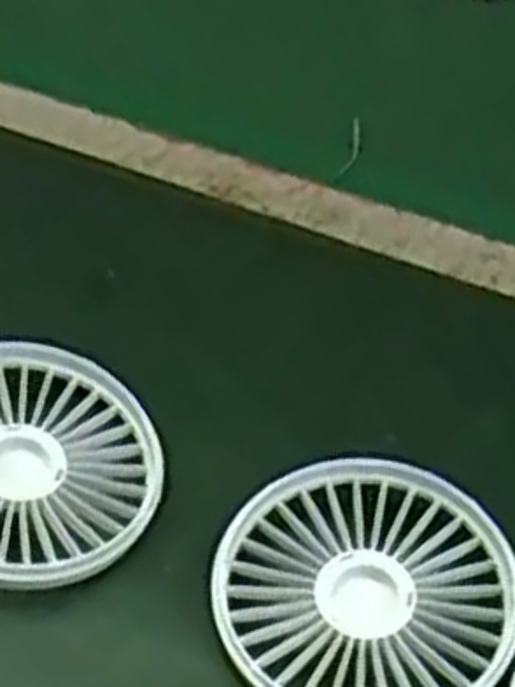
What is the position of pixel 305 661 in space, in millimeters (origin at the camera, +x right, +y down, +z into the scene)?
(14, 92, 364)

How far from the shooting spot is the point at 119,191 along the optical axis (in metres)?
0.48

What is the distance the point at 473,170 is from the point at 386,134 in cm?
5.0

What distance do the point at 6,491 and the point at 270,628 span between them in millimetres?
93

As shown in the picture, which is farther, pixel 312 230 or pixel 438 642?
pixel 312 230

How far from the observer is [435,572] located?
38.2cm

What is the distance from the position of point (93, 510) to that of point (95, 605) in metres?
0.03

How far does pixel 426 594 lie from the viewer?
37.6cm

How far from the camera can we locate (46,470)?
0.40 m

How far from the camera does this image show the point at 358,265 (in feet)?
1.60

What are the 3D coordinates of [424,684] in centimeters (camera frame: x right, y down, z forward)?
(4.7, 9.6, 35.7)

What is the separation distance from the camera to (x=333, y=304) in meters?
0.47

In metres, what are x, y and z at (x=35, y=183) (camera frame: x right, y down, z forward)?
(-0.079, -0.056, 0.455)

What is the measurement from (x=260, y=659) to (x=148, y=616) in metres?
0.04

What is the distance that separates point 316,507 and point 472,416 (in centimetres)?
7.6

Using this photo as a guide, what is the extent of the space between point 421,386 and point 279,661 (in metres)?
0.12

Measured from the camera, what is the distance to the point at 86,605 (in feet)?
1.24

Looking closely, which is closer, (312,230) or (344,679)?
(344,679)

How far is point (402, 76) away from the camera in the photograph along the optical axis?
67.1 cm

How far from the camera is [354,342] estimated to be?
460mm
